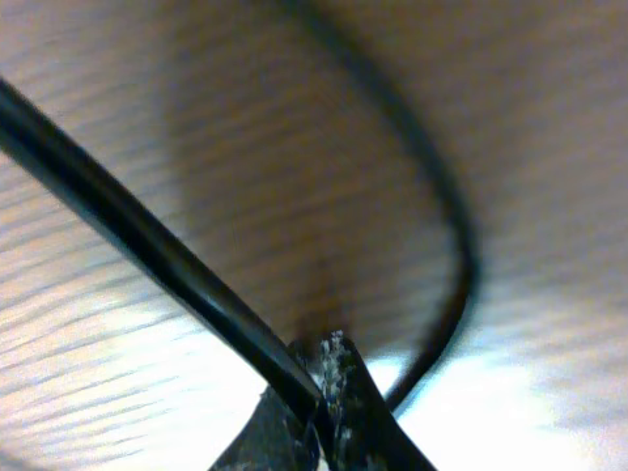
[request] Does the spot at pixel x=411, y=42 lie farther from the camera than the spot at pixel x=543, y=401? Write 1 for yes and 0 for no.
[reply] 0
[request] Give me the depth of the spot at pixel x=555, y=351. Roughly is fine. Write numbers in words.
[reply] Ninety-one millimetres.
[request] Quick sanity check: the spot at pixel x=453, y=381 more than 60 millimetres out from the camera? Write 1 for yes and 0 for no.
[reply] 1
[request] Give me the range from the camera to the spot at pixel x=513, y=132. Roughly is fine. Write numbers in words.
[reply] Seventy-five millimetres.
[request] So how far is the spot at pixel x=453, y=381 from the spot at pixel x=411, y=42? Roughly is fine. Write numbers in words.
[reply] Seventy-two millimetres.
